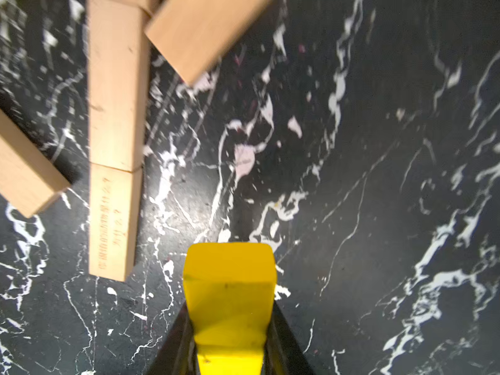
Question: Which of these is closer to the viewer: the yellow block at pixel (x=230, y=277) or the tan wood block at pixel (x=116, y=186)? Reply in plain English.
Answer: Looks like the yellow block.

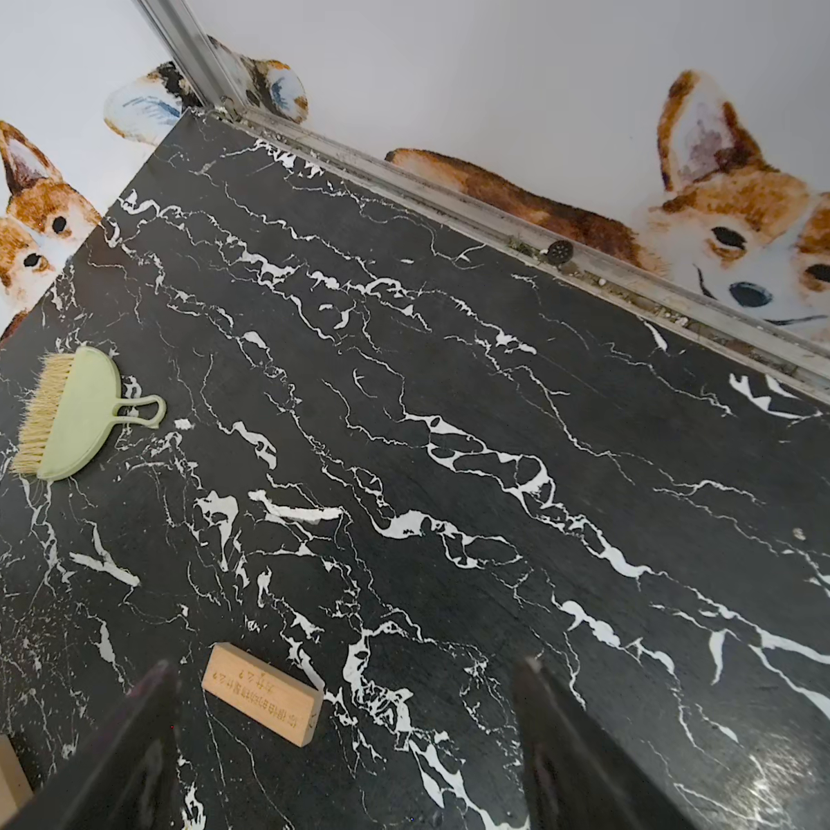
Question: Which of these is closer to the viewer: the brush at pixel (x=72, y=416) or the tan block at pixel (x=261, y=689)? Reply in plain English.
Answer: Looks like the tan block.

